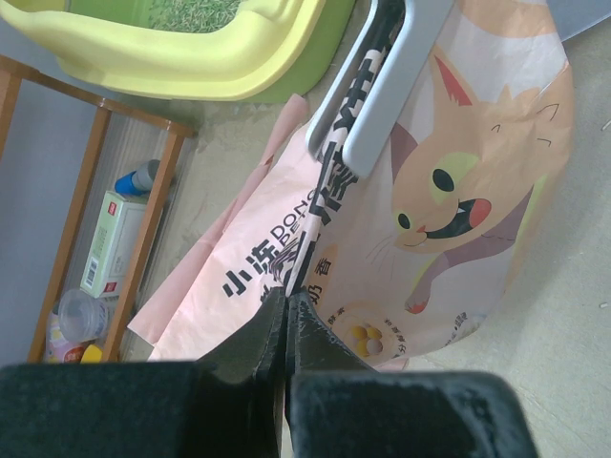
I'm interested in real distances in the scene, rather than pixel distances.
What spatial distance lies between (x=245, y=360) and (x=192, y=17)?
1.472 feet

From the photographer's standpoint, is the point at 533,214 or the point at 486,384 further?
the point at 533,214

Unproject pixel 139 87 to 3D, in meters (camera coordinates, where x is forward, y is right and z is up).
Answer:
(0.328, -0.152, 0.129)

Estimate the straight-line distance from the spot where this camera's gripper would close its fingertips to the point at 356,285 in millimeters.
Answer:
36

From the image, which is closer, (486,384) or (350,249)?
(486,384)

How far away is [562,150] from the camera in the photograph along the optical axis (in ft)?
0.573

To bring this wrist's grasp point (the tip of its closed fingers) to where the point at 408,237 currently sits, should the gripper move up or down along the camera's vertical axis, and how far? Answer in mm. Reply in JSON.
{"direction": "up", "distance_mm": 23}

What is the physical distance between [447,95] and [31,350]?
0.627 metres

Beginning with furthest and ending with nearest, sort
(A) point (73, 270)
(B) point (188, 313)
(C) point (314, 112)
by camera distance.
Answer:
(A) point (73, 270), (C) point (314, 112), (B) point (188, 313)

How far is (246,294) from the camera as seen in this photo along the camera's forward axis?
0.167 metres

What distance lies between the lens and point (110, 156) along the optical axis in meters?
0.489

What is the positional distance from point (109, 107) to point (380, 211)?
0.364 m

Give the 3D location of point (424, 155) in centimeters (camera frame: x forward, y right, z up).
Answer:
(15.4, 4.7, 3.2)

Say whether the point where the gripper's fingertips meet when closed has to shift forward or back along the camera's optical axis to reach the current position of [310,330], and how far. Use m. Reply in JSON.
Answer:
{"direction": "back", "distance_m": 0.050}

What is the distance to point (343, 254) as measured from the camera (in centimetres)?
15.8

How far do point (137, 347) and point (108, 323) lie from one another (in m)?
0.044

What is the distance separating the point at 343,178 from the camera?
5.43 inches

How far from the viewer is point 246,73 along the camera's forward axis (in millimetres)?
265

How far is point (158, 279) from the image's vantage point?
0.426m

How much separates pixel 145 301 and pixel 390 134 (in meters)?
0.385

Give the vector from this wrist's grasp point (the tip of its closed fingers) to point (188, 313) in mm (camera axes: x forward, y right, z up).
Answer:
(28, -50, -14)

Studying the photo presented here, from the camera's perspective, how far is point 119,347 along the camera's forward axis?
17.38 inches

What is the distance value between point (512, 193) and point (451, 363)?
136 mm

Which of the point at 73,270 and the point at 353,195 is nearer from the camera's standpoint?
the point at 353,195

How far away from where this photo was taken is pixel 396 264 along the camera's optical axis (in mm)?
178

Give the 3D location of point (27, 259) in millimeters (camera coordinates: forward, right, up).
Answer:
(481, -371, -35)

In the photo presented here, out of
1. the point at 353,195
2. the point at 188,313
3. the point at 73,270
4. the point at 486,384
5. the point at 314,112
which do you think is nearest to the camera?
the point at 486,384
